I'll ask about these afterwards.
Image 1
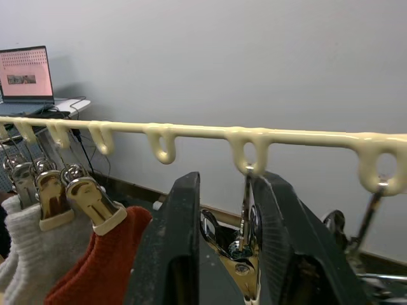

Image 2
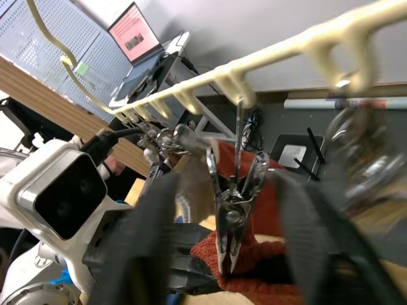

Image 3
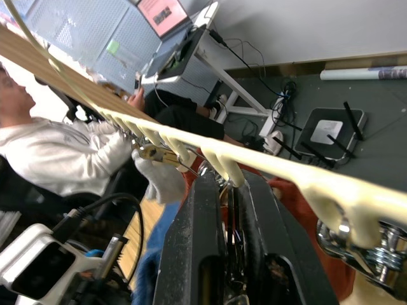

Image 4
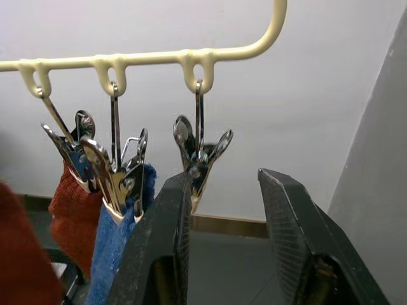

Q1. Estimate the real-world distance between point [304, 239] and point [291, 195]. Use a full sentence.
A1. Measured point to point, point [304, 239] and point [291, 195] are 1.6 centimetres apart.

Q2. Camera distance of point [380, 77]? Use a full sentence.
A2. Point [380, 77] has a depth from the camera of 71.6 centimetres.

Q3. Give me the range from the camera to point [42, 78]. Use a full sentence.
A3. The range from the camera to point [42, 78] is 15.5 centimetres.

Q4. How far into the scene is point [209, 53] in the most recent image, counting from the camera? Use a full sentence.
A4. Seen from the camera, point [209, 53] in the most recent image lies at a depth of 13.6 centimetres.

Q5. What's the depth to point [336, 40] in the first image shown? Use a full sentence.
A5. Along the camera's viewing axis, point [336, 40] in the first image shown is 66.9 centimetres out.

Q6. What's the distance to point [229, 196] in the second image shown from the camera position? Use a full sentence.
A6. Point [229, 196] in the second image shown lies at roughly 9.5 centimetres from the camera.

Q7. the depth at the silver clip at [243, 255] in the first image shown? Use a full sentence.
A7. From where the picture was taken, the silver clip at [243, 255] in the first image shown is about 9.8 centimetres away.

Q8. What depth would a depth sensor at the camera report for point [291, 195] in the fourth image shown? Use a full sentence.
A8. Seen from the camera, point [291, 195] in the fourth image shown lies at a depth of 7.7 centimetres.

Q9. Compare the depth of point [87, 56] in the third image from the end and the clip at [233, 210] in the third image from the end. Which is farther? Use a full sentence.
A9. Of point [87, 56] in the third image from the end and the clip at [233, 210] in the third image from the end, the one farther from the camera is point [87, 56] in the third image from the end.

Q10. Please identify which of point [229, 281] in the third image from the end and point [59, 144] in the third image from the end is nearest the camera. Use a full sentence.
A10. Of point [59, 144] in the third image from the end and point [229, 281] in the third image from the end, the one nearer the lens is point [229, 281] in the third image from the end.

